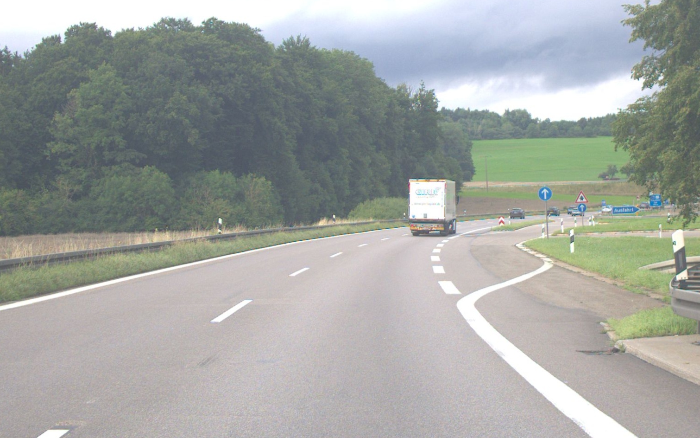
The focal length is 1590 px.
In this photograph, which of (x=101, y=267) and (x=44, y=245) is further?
(x=101, y=267)

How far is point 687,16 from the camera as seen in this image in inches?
2842

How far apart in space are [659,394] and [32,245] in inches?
823

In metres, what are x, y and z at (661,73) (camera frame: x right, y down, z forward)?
(14.59, -6.76, 74.22)

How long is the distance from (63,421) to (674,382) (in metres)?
6.10

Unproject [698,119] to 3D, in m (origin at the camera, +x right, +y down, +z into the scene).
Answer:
(15.47, -4.40, 70.43)

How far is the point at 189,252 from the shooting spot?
49101mm

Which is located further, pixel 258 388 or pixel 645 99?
pixel 645 99

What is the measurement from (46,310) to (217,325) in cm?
423

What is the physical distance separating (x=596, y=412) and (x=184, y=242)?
124 feet

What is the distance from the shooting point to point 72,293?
3025 cm

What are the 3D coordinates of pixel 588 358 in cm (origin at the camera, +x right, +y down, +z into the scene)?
(264, 153, 1753)

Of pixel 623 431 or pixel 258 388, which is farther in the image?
pixel 258 388

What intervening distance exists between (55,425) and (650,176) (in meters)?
66.5

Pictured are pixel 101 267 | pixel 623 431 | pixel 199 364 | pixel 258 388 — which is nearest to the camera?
pixel 623 431

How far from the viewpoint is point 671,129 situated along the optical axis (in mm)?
73502

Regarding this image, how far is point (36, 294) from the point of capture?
29144 mm

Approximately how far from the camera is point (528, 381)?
15059 millimetres

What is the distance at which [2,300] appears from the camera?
1050 inches

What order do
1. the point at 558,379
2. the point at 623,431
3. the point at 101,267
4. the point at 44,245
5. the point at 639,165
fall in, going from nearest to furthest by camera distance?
1. the point at 623,431
2. the point at 558,379
3. the point at 44,245
4. the point at 101,267
5. the point at 639,165

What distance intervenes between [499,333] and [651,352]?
11.6 ft

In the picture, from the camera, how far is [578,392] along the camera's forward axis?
14007 millimetres

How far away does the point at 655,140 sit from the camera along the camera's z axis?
7430 cm
